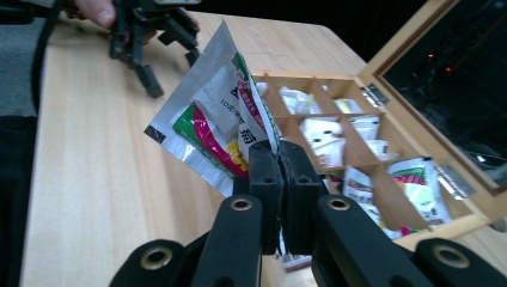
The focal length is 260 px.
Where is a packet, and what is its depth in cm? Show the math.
Position in the image: (213, 118)
Opposite edges: (184, 77), (278, 151)
Apparent size = sqrt((278 - 184)^2 + (151 - 77)^2) = 120 px
True size: about 5.4 cm
Distance from the camera = focal length * true size / apparent size = 260 * 5.4 / 120 = 11.7 cm
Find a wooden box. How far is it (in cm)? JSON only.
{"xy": [474, 195], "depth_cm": 25.2}
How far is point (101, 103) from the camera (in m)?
0.304
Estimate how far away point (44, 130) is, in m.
0.259
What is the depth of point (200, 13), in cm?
53.6
